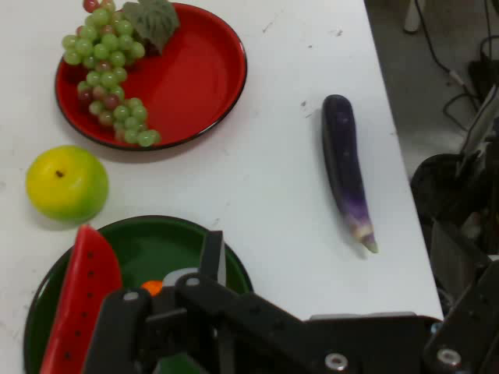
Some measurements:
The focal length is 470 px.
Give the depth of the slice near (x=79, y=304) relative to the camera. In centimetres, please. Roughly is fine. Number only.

42

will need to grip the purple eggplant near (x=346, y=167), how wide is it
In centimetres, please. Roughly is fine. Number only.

4

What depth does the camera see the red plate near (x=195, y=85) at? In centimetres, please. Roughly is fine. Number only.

61

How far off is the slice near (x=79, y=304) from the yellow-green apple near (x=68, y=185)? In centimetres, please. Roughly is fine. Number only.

13

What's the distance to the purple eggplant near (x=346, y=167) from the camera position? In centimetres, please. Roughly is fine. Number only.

51

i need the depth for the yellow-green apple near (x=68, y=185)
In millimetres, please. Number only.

484

